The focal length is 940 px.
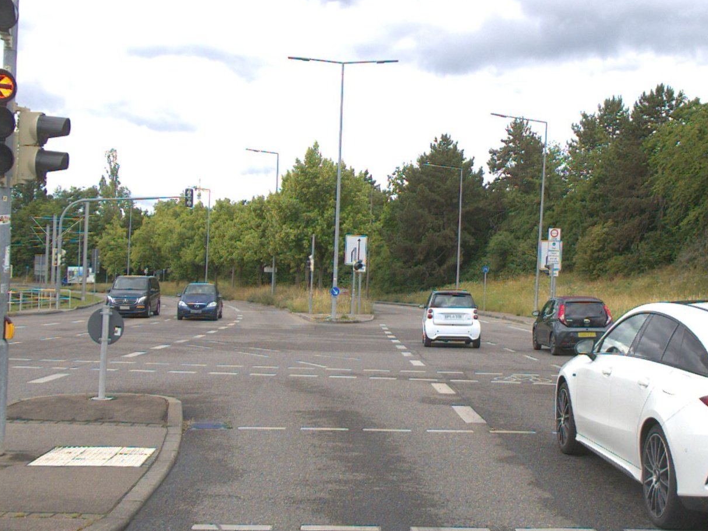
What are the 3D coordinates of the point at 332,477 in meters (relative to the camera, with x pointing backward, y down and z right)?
(-7.59, 1.63, -0.17)

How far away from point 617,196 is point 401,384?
5987 centimetres

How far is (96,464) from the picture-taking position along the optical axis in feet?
25.5

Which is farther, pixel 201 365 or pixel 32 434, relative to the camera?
pixel 201 365

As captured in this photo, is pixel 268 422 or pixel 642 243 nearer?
pixel 268 422

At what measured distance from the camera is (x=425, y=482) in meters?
7.49

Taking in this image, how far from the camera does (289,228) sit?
201 feet

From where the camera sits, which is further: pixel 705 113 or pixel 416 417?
pixel 705 113

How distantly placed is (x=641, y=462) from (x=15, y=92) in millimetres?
5631

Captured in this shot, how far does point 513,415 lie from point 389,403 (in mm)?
1851

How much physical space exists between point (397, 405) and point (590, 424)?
4299mm

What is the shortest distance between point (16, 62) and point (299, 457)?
403 cm

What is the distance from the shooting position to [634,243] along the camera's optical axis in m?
69.7

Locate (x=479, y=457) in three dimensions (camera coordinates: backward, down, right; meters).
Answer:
(-8.53, 1.67, 1.15)

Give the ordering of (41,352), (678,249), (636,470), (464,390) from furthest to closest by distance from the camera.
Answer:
(678,249) → (41,352) → (464,390) → (636,470)

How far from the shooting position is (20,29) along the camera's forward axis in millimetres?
8078

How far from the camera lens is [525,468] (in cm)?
795

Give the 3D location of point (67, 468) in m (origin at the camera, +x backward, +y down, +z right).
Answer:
(-7.60, 1.55, -2.30)

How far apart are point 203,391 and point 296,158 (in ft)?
167

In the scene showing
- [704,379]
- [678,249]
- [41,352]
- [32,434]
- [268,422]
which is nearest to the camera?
[704,379]

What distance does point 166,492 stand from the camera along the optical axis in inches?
271

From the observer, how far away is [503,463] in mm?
8186

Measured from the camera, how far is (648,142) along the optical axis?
67.4 meters
